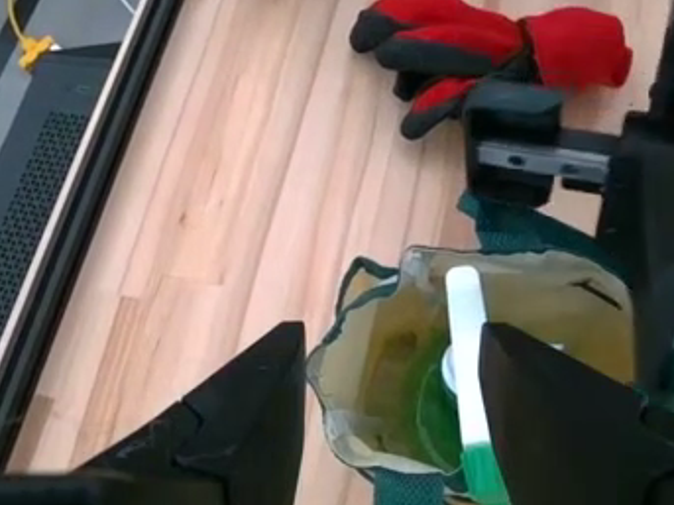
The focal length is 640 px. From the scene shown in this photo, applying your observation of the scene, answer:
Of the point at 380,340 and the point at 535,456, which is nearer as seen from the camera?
the point at 535,456

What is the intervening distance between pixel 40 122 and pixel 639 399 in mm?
747

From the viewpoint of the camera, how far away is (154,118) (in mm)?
492

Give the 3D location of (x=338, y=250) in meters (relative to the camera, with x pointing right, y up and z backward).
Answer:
(0.001, 0.001, -0.430)

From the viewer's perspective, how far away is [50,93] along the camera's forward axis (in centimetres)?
71.8

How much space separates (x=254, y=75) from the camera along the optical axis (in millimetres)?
492

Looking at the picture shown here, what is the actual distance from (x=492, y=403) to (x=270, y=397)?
0.04 meters

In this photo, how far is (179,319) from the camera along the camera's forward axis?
430mm

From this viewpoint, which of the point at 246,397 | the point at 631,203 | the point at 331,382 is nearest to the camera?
the point at 246,397

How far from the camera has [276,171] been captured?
0.46m

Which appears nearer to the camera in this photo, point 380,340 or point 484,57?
point 380,340

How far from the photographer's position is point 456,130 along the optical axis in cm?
44.9

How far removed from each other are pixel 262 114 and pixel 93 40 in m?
1.31

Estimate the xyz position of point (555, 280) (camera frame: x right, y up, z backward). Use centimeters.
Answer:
(8.8, -1.1, -25.7)

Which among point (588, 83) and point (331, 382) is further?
point (588, 83)

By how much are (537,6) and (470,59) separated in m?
0.11

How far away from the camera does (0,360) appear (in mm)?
420

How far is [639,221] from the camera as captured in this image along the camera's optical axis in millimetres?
203

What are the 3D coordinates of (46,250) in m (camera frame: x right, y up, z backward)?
(-0.204, 0.001, -0.446)

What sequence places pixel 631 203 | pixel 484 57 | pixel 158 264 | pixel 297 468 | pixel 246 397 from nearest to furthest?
pixel 246 397
pixel 297 468
pixel 631 203
pixel 484 57
pixel 158 264

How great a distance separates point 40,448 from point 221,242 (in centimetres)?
17.8

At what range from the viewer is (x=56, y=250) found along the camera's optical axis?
446 mm

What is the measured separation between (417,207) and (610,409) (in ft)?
1.20
